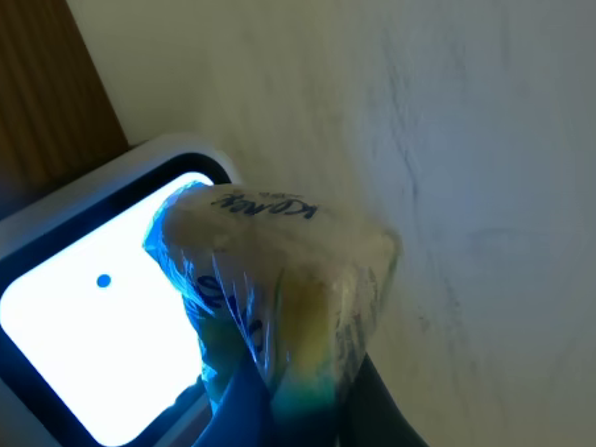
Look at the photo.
Operator: Which is at less depth: the surface at x=528, y=421 or the surface at x=19, y=37?
Robot: The surface at x=19, y=37.
Operator: Measure how far the surface at x=528, y=86 and the surface at x=583, y=230 are from each other.
Robot: Approximately 6.1 cm.
Operator: please estimate depth for the surface at x=342, y=52
Robot: Approximately 17.1 cm.
Operator: So how far away from us is the surface at x=379, y=34 in this picture?
Robot: Approximately 16.3 cm.
